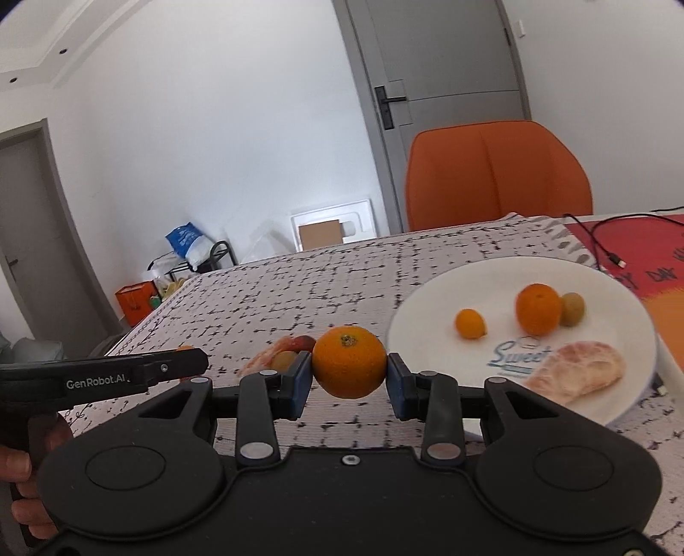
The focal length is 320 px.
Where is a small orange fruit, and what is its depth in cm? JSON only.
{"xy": [347, 359], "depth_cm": 12.1}
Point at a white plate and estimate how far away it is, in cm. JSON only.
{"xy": [421, 332], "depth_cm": 24.5}
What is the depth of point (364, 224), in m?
1.745
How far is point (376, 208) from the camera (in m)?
1.721
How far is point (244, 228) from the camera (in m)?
1.891
